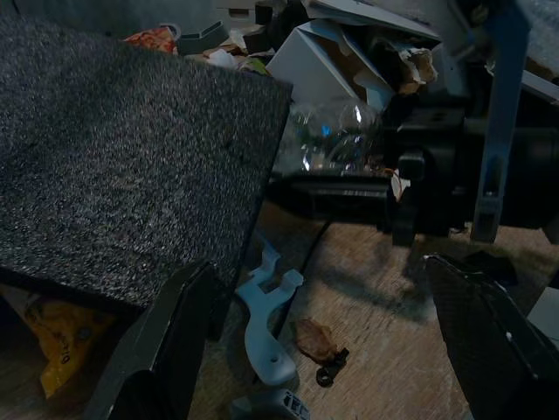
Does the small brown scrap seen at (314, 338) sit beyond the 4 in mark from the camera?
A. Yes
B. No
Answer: A.
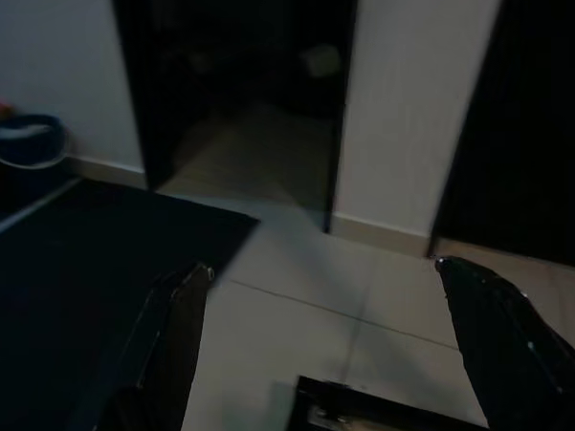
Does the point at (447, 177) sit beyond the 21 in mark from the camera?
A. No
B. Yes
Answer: B.
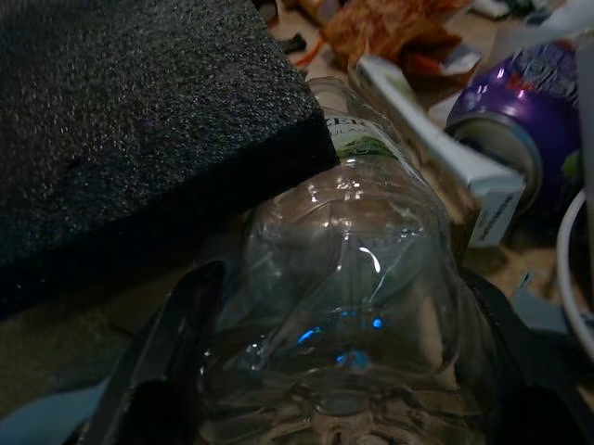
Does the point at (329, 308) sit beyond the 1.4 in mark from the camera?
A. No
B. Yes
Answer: B.
